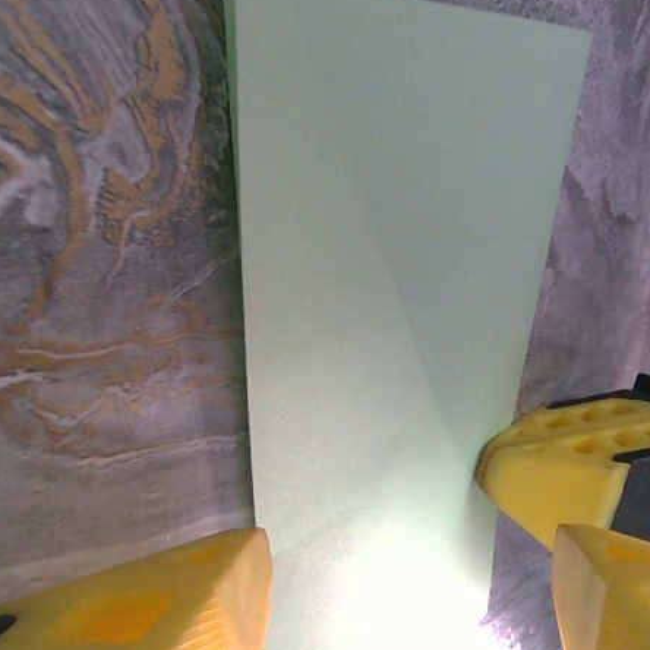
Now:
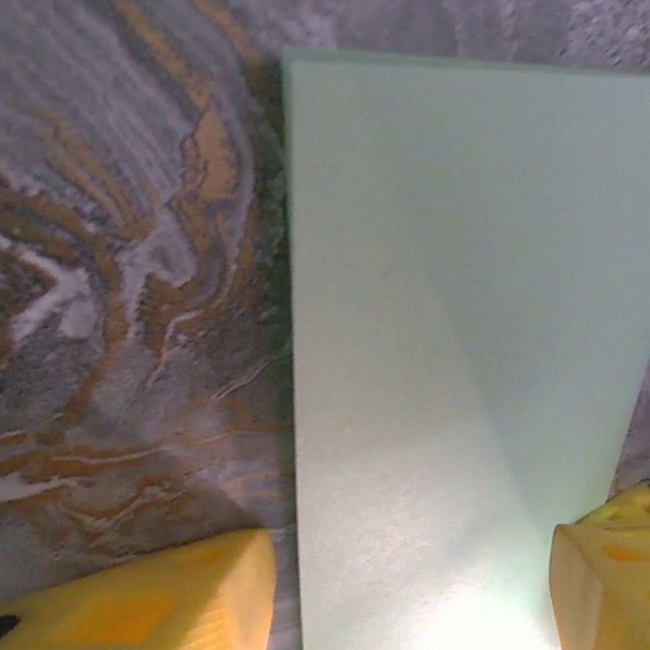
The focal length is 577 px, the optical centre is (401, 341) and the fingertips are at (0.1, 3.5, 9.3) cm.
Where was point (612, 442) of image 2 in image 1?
[514, 366]
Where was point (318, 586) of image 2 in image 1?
[268, 496]
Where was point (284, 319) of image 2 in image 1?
[231, 224]
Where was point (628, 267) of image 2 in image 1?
[519, 198]
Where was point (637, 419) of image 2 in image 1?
[533, 345]
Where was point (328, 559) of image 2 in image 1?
[276, 466]
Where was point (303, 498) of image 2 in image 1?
[253, 406]
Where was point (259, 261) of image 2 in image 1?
[207, 164]
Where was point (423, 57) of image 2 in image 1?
out of view
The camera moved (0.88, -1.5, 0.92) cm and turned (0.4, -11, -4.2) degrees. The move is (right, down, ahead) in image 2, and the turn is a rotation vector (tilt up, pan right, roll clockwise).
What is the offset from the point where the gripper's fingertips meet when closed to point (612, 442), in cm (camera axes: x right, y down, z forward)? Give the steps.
Match in image 1: (514, 366)
Lens distortion: small
Without the rotation = (514, 366) rotated by (-0.4, 11, 4.2) degrees = (633, 385)
Disparity in y = 385 − 442 = -57 px
Pixels from centre = 385 − 341 = 44 px
Depth = (focal length × move down − pixels from centre × move ahead) / disparity = (577 × (-1.5) − 44 × 0.92) / (-57) = (-865.5 − 40.48) / (-57) = -905.98 / (-57) = 15.9 cm
Right of the camera = (x − centre x) × depth / focal length = (612 − 401) × 15.9 / 577 = 5.8 cm
Down from the camera = (y − centre y) × depth / focal length = (442 − 341) × 15.9 / 577 = 2.8 cm
From the fingertips = (right, down, depth) − fingertips = (5.8, 2.8, 15.9) − (0.1, 3.5, 9.3) = (5.7, -0.7, 6.6) cm
Is that point where the fingertips would close? no
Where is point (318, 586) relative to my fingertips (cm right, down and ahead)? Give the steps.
Match in image 1: (268, 496)
Lens distortion: small
Without the rotation = (268, 496) rotated by (-0.4, 11, 4.2) degrees = (370, 490)
Disparity in y = 490 − 586 = -96 px
Pixels from centre = 490 − 341 = 149 px
Depth = (focal length × move down − pixels from centre × move ahead) / disparity = (577 × (-1.5) − 149 × 0.92) / (-96) = (-865.5 − 137.08) / (-96) = -1002.58 / (-96) = 10.4 cm
Right of the camera = (x − centre x) × depth / focal length = (318 − 401) × 10.4 / 577 = -1.5 cm
Down from the camera = (y − centre y) × depth / focal length = (586 − 341) × 10.4 / 577 = 4.4 cm
From the fingertips = (right, down, depth) − fingertips = (-1.5, 4.4, 10.4) − (0.1, 3.5, 9.3) = (-1.6, 0.9, 1.1) cm
Is that point where the fingertips would close? maybe
